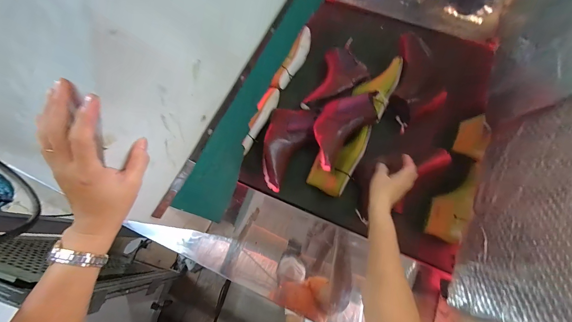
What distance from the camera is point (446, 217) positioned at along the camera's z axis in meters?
0.637

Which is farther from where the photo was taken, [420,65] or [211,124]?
[420,65]

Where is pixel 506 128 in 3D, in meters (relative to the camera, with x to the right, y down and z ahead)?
(0.495, -0.073, 0.552)

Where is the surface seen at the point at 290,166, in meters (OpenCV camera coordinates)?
(0.013, 0.016, 0.732)

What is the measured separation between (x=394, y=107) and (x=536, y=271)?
55.2 cm

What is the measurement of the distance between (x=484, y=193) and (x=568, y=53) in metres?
0.305

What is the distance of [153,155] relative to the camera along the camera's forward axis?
33.5 centimetres

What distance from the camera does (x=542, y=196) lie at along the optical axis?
418 millimetres

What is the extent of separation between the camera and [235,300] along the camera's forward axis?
1234 millimetres

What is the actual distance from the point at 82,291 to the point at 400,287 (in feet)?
1.378

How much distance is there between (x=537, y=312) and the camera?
356mm

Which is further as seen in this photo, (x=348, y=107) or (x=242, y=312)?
(x=242, y=312)

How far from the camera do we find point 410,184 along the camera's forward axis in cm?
50.0

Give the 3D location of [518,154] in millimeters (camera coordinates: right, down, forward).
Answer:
(470, -14, 497)

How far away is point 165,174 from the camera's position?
0.379 meters

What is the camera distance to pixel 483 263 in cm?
46.9

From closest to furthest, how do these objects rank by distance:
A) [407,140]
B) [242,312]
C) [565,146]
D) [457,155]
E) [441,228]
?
1. [565,146]
2. [441,228]
3. [457,155]
4. [407,140]
5. [242,312]

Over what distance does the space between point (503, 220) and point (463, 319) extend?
205 mm

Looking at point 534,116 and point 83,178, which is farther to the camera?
point 534,116

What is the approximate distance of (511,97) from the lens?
0.603 meters

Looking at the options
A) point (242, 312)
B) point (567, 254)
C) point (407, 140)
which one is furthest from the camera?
point (242, 312)

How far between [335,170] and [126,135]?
0.513 meters

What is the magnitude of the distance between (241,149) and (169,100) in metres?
0.279
